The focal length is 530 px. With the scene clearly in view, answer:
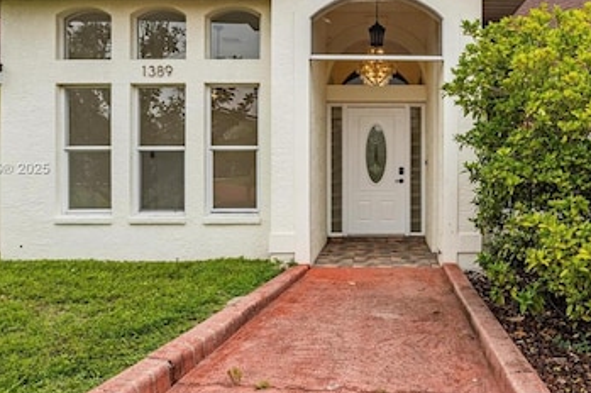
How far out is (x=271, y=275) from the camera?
272 inches

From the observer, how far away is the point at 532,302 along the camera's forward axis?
4.43 metres

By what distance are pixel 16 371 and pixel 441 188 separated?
532cm

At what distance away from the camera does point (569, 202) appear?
3.89 m

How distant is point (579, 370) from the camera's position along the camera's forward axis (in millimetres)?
3657

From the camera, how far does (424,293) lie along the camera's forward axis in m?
6.14

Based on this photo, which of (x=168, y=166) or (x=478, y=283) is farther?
(x=168, y=166)

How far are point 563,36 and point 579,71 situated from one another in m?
0.50

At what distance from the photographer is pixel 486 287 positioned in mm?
6279

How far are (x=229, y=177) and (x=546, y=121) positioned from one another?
17.1 ft

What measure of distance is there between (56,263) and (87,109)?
2365 millimetres

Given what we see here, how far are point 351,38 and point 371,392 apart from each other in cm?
814

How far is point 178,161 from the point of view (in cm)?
849

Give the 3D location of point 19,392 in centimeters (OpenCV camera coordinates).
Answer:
(-174, 125, 378)

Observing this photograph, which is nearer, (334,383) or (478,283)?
(334,383)

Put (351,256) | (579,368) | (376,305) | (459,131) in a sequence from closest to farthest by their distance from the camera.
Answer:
(579,368) < (376,305) < (459,131) < (351,256)

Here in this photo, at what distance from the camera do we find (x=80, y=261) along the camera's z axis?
327 inches

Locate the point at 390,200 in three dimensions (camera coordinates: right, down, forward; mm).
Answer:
(1864, 75, 10038)

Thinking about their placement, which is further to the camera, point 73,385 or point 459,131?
point 459,131

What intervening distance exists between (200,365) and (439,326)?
87.1 inches

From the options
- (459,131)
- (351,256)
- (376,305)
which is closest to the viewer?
(376,305)

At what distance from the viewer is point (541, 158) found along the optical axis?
176 inches

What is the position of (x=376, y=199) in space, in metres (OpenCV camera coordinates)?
(1.60, 0.04, 10.08)
